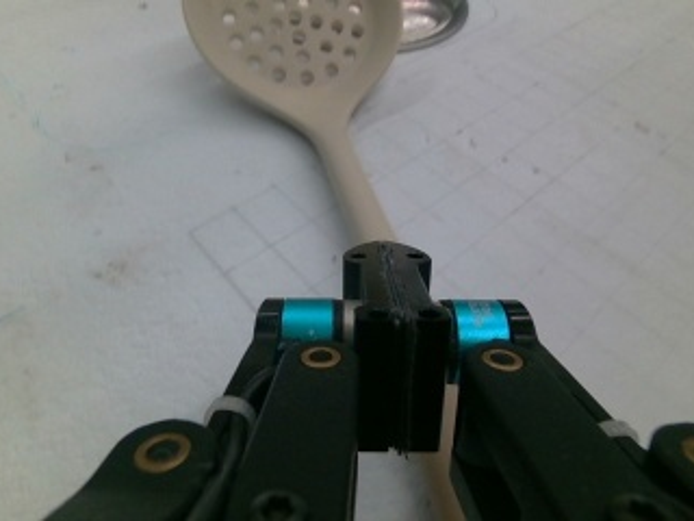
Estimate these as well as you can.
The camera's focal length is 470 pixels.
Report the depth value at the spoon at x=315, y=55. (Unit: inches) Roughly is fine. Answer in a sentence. The spoon at x=315, y=55 has a depth from the camera of 9 inches.
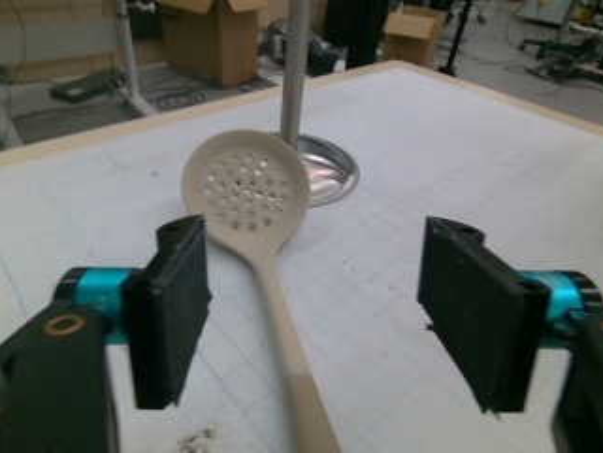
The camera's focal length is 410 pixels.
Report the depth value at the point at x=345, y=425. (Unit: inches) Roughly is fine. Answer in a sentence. The point at x=345, y=425 has a depth from the camera of 8 inches.
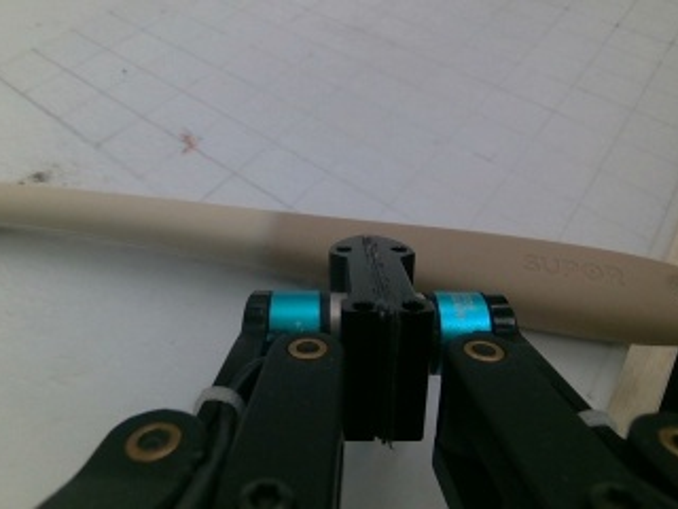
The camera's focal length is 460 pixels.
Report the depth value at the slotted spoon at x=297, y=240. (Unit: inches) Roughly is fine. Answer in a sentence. The slotted spoon at x=297, y=240 has a depth from the camera of 4 inches.
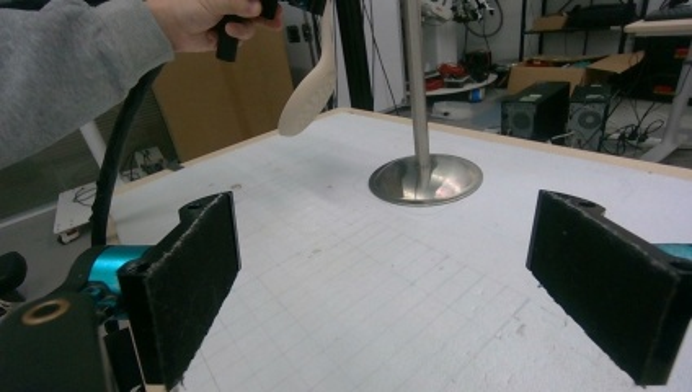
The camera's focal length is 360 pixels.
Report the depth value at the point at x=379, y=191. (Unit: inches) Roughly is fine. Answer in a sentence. The point at x=379, y=191 has a depth from the camera of 18 inches.
